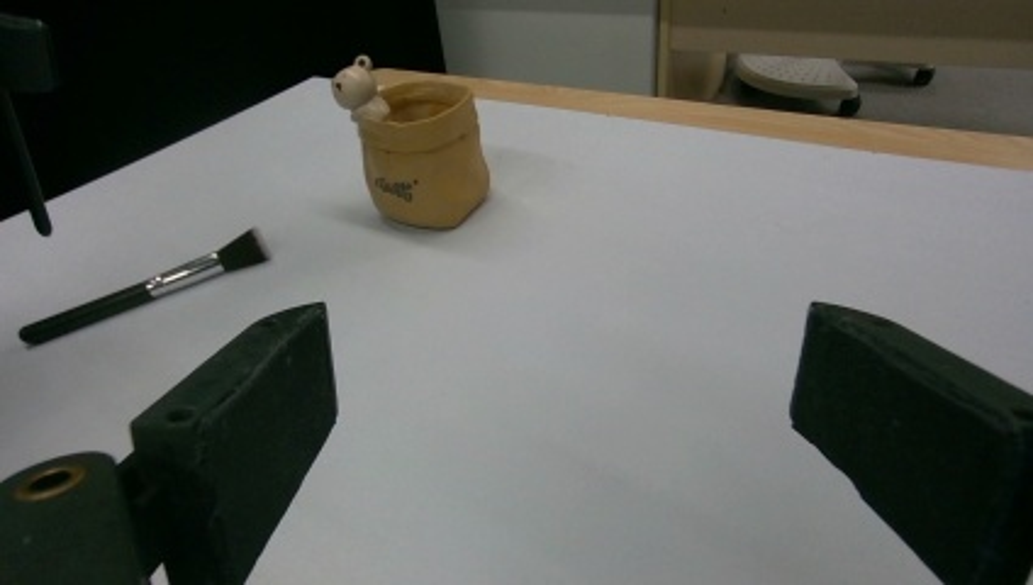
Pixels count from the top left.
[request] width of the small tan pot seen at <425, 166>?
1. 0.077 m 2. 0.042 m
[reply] 1. 0.077 m
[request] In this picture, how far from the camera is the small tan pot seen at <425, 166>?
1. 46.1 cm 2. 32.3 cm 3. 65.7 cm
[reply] 2. 32.3 cm
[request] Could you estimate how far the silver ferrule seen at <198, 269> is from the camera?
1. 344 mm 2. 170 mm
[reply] 1. 344 mm
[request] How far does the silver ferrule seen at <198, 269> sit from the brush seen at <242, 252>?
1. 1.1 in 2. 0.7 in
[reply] 1. 1.1 in
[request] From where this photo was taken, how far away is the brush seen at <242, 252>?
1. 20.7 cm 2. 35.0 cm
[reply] 2. 35.0 cm
